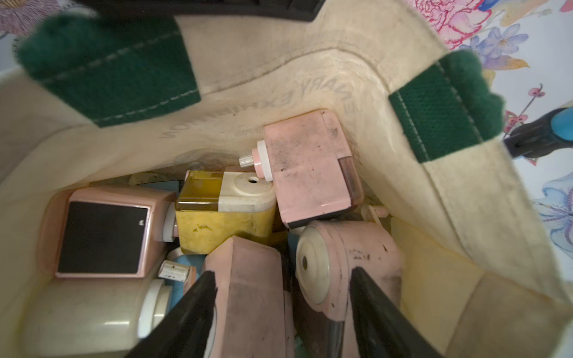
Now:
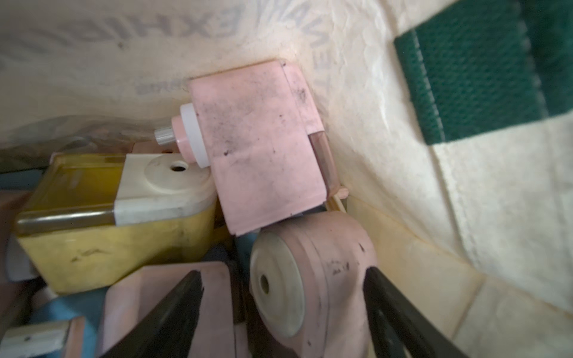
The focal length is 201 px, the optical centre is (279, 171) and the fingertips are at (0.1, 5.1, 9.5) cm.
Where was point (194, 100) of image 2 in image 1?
[265, 138]
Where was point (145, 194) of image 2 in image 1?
[234, 194]
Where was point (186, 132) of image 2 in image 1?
[259, 157]
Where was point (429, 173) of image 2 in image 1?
[426, 184]
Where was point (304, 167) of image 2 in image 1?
[334, 181]
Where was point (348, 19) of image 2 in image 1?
[362, 84]
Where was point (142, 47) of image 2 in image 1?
[243, 114]
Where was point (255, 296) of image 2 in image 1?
[298, 274]
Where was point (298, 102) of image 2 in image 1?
[332, 137]
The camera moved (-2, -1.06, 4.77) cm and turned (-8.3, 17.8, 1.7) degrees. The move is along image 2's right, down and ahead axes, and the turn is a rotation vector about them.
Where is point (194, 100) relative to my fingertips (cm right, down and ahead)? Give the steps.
In image 1: (265, 138)
Lens distortion: small, but non-square pixels can throw off triangulation
Depth ≈ 9.8 cm
Right of the camera ≈ -4.2 cm
Down from the camera ≈ -3.2 cm
From the fingertips = (right, down, depth) - fingertips = (-4.2, -3.2, 9.8) - (0.1, 5.1, 9.5) = (-4.3, -8.3, 0.3) cm
Between the fingers? no
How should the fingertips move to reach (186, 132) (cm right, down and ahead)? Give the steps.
In image 1: (259, 157)
Lens distortion: small
Corrected for the turn = (259, 157) rotated by (8.3, -17.8, -1.7) degrees = (189, 126)
Disparity in y = 126 - 132 = -6 px, too small to triangulate
Depth ≈ 10.1 cm
Right of the camera = (x - centre x) × depth / focal length = (186 - 279) × 10.1 / 201 = -4.7 cm
Down from the camera = (y - centre y) × depth / focal length = (132 - 171) × 10.1 / 201 = -2.0 cm
From the fingertips = (right, down, depth) - fingertips = (-4.7, -2.0, 10.1) - (0.1, 5.1, 9.5) = (-4.8, -7.1, 0.6) cm
Between the fingers? no
